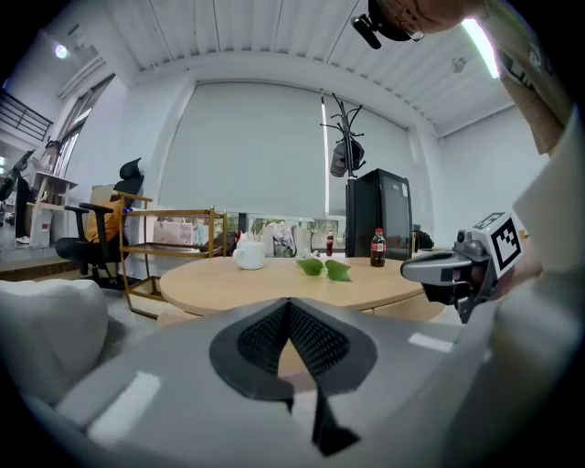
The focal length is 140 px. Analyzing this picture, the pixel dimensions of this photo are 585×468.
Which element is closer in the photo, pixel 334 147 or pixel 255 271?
pixel 255 271

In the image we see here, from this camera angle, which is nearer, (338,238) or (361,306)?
(361,306)

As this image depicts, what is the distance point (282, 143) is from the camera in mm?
1344

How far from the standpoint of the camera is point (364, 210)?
0.98 meters

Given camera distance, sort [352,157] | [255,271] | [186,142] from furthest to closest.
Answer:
[186,142], [352,157], [255,271]

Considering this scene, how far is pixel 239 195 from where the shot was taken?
4.097 ft

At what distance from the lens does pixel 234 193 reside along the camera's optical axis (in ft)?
4.07

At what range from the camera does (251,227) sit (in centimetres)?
127.6

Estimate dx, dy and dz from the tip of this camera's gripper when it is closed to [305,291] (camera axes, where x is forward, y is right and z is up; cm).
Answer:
(18.3, 2.6, -8.0)

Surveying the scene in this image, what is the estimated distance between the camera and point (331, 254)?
1.27m

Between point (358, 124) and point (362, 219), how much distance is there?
158.3cm

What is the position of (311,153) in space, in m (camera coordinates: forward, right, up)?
(1.405, 0.230, 0.868)

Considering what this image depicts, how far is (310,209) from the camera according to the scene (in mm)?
1384

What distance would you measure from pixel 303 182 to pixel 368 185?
654 millimetres

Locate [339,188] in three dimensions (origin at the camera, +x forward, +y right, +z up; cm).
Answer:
(145.0, 54.4, 47.3)

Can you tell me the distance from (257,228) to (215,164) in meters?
0.78

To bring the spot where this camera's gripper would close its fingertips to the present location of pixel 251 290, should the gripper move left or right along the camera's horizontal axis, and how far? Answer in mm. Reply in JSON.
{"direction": "left", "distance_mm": 93}

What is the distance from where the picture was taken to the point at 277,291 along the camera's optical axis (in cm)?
28.9

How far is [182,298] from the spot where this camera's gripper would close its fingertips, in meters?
0.24

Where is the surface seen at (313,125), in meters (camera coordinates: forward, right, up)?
(1.424, 0.284, 1.281)

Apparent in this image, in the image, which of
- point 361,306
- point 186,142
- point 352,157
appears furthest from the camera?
point 186,142

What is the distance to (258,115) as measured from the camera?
51.06 inches

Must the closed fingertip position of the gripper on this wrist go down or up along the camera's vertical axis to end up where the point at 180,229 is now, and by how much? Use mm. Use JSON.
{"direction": "up", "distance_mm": 66}

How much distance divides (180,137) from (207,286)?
5.847 feet

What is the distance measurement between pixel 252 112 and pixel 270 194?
104.6 cm

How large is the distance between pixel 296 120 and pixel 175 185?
1517mm

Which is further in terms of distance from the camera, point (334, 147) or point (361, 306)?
point (334, 147)
